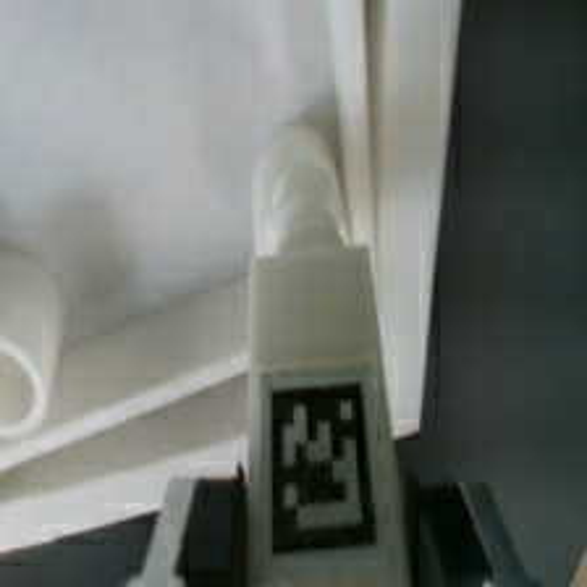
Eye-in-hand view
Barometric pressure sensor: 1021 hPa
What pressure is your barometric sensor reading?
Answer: 1021 hPa
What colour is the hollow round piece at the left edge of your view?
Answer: White
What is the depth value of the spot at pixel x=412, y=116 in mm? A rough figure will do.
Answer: 131 mm
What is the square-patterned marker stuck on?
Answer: The pale part between your gripper's fingers
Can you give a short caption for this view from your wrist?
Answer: Gripper holding a tagged part at a white socket
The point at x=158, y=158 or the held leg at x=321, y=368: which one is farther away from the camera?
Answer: The point at x=158, y=158
